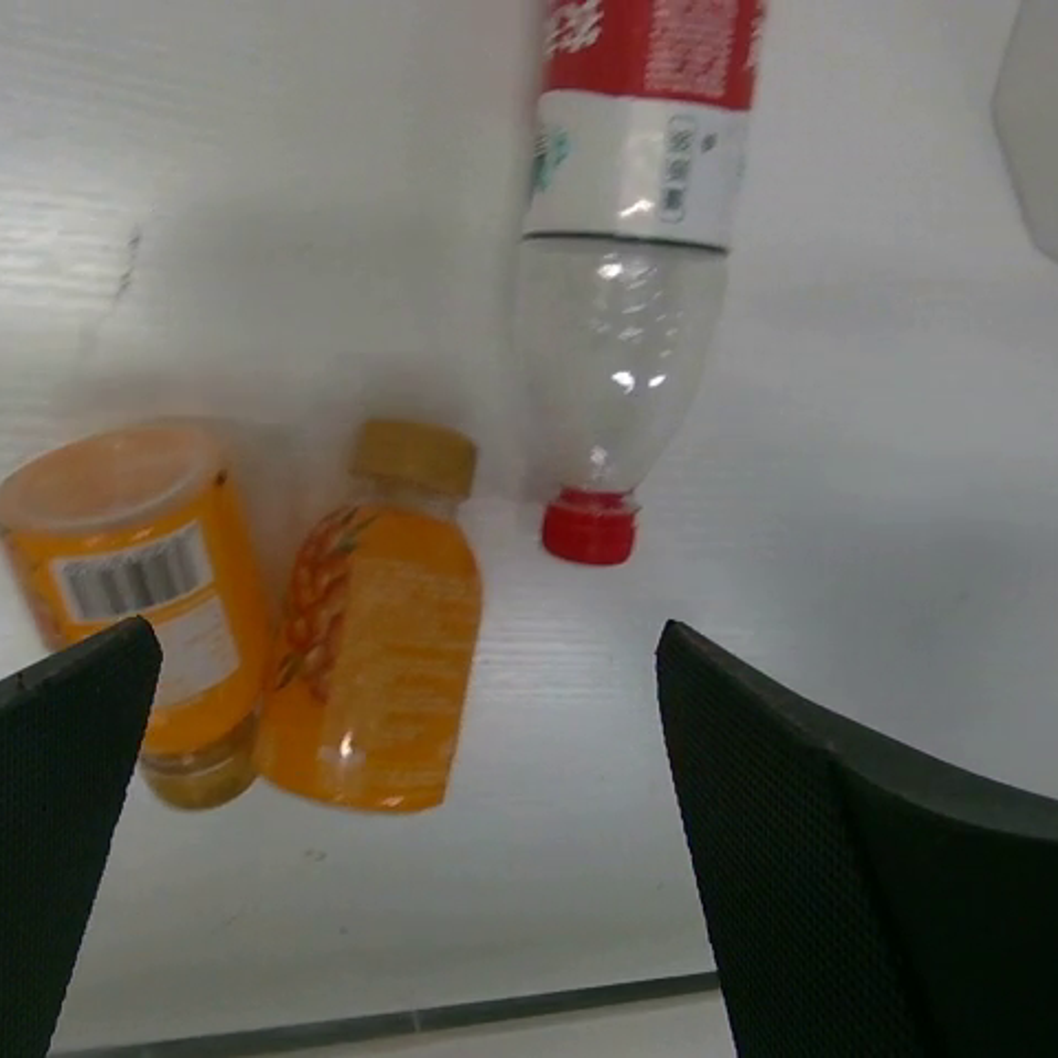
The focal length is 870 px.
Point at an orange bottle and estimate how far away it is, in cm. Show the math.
Pixel: (360, 717)
Edge pixels: (343, 806), (419, 425)
Size in the image = sqrt((419 - 343)^2 + (806 - 425)^2) = 389 px
Actual size ≈ 11.4 cm
Depth = focal length * actual size / size in the image = 870 * 11.4 / 389 = 25.5 cm
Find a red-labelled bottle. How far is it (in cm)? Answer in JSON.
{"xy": [649, 78], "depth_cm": 22.6}
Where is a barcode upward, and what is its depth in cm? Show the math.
Pixel: (115, 585)
Edge pixels: (65, 595), (206, 557)
Size in the image = sqrt((206 - 65)^2 + (595 - 557)^2) = 146 px
Actual size ≈ 3.5 cm
Depth = focal length * actual size / size in the image = 870 * 3.5 / 146 = 20.9 cm
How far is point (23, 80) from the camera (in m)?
0.24
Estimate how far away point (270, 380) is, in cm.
27.9
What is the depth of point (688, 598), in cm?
34.7
